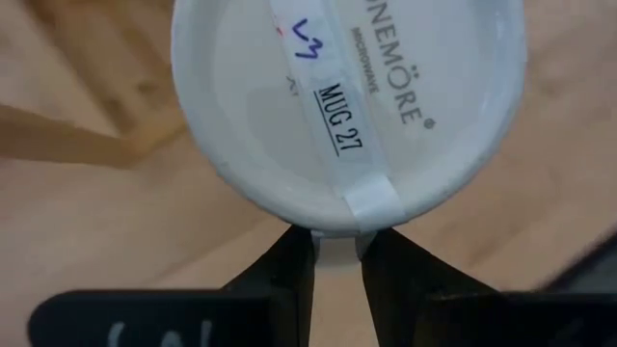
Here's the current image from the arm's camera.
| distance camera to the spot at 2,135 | 11.2 centimeters |
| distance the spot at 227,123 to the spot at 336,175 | 2.5 centimeters |
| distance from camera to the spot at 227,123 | 6.4 centimeters |
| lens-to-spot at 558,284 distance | 30.7 centimeters |
